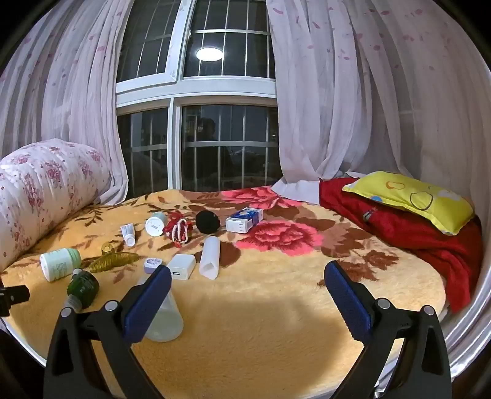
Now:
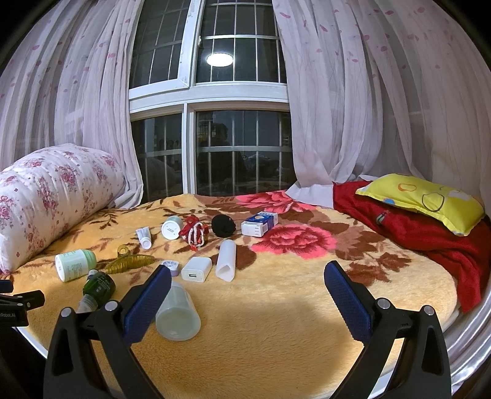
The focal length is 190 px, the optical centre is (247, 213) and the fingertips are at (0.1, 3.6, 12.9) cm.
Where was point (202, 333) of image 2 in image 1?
[185, 333]
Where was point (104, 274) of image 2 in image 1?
[88, 273]
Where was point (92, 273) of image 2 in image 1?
[76, 272]
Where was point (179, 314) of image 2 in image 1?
[163, 315]
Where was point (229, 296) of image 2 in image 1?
[213, 294]
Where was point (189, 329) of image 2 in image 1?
[172, 329]
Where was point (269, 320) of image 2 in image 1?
[254, 319]
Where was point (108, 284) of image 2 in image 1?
[92, 283]
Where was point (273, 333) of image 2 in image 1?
[258, 333]
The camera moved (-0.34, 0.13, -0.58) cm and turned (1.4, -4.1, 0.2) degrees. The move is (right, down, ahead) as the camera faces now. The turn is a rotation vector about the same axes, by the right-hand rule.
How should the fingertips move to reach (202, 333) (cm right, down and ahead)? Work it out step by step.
Same point in image 1: (185, 333)
Lens distortion: too large to triangulate
Estimated depth ~ 15.1 cm
Right of the camera ~ -4.3 cm
Down from the camera ~ 11.5 cm
Offset = (right, down, depth) - fingertips = (-4.3, 11.5, 15.1) - (0.1, 3.6, 12.9) = (-4.4, 7.9, 2.2) cm
If I closed now, would that point be between the fingertips? no
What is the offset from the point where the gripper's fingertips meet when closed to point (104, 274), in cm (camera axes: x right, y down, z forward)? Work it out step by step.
Same point in image 1: (88, 273)
Lens distortion: too large to triangulate
Estimated depth ~ 19.4 cm
Right of the camera ~ -19.6 cm
Down from the camera ~ 8.4 cm
Offset = (right, down, depth) - fingertips = (-19.6, 8.4, 19.4) - (0.1, 3.6, 12.9) = (-19.7, 4.8, 6.5) cm
If I closed now, would that point be between the fingertips? no
